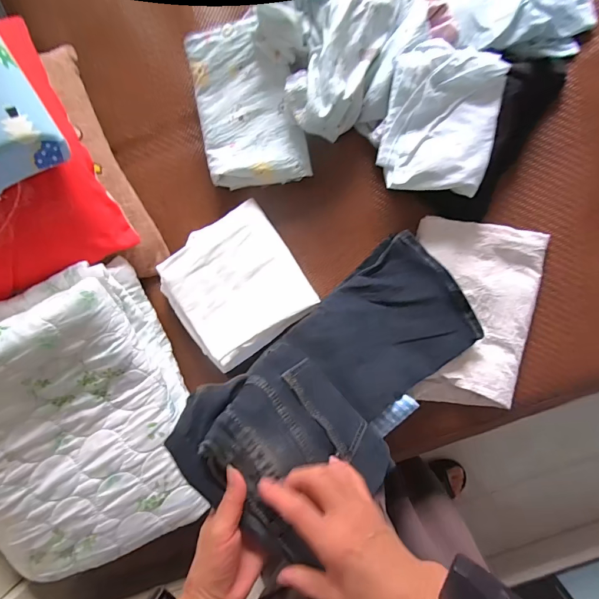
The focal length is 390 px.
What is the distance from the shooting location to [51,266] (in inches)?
24.45

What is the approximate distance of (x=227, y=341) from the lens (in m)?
0.679

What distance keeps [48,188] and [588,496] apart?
5.189ft

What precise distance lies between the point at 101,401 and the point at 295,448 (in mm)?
350

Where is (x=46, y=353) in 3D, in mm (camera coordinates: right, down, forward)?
(-350, 74, 540)

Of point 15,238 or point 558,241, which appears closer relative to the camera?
point 15,238

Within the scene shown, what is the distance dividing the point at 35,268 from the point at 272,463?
494 mm

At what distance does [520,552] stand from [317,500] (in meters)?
1.294

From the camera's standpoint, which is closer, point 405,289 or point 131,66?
point 405,289

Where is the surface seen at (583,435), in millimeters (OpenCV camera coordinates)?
(870, 417, 1192)

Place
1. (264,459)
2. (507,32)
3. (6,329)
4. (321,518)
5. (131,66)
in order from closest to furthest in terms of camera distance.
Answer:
(321,518)
(264,459)
(6,329)
(507,32)
(131,66)

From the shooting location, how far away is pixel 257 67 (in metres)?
0.660

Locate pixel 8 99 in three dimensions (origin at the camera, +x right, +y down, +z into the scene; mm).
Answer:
(-375, -257, 509)

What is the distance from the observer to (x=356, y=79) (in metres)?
0.641

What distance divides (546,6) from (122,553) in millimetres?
1098

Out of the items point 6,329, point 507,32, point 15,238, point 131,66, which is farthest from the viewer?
point 131,66

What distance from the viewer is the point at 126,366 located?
0.589m

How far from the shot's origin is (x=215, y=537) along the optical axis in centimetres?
34.1

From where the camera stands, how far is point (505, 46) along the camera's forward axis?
2.125 ft

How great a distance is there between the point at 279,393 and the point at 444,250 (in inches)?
17.08

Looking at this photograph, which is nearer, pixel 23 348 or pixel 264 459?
pixel 264 459

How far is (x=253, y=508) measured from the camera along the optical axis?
1.203 ft

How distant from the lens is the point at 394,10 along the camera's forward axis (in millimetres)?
638
